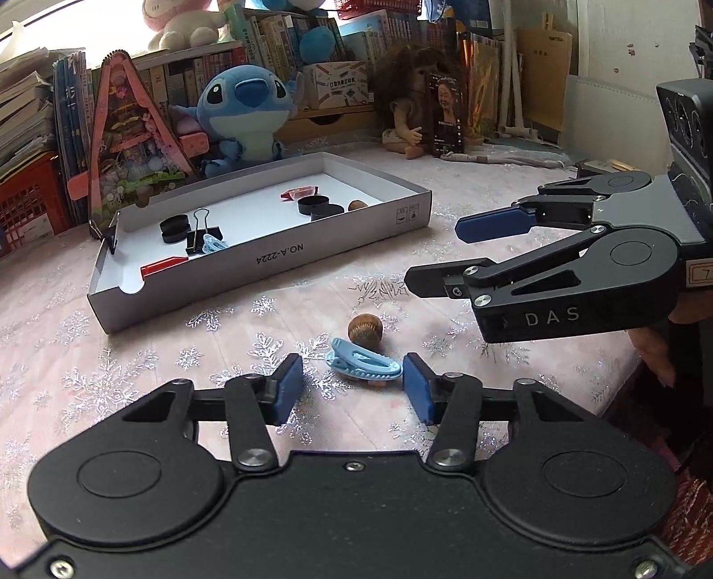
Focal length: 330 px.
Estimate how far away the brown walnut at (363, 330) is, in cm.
17.4
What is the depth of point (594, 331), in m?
0.094
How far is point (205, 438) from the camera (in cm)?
13.4
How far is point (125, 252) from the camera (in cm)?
29.5
